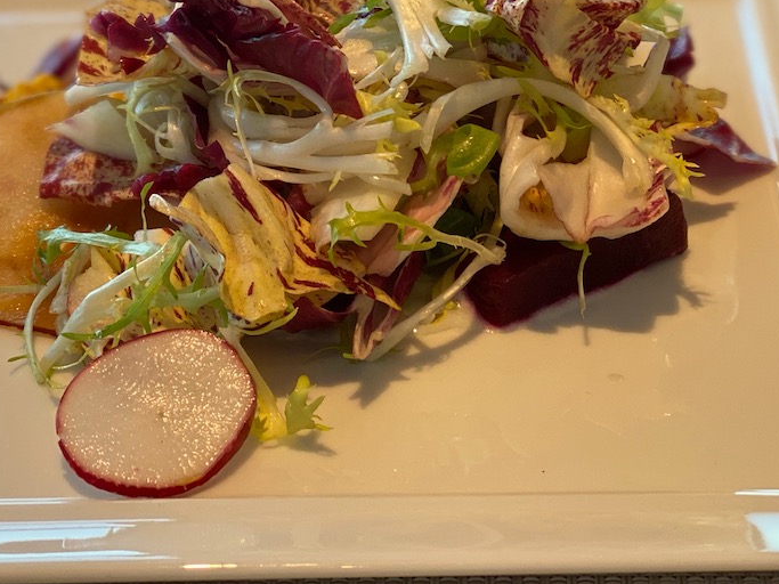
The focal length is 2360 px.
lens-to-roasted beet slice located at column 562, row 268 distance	47.8 cm.
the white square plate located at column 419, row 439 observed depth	45.3 cm.
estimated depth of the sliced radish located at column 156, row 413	45.1 cm.
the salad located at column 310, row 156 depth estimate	47.7 cm.
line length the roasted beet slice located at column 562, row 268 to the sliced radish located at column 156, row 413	8.8 cm.
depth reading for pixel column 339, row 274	46.9 cm.
